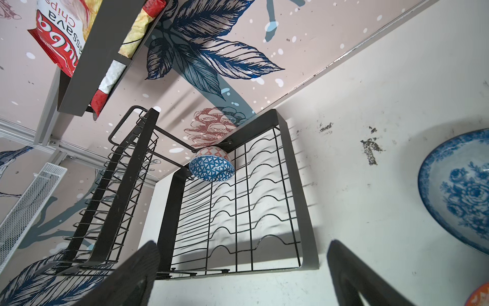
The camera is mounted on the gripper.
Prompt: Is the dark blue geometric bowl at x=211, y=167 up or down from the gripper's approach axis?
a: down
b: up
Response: a: down

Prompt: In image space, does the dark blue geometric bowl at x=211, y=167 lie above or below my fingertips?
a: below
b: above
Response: b: above

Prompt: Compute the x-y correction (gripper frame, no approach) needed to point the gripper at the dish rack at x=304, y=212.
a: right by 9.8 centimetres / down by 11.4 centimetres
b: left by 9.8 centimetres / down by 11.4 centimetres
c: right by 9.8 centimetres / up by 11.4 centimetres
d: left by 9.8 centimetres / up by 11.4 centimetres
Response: a: right by 9.8 centimetres / down by 11.4 centimetres

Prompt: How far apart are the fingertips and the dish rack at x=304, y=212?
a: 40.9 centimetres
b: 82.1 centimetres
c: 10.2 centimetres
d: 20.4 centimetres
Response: d: 20.4 centimetres

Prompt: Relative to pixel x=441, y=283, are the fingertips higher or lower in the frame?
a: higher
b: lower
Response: a: higher

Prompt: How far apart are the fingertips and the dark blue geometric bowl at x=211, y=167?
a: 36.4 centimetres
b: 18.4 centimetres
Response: a: 36.4 centimetres

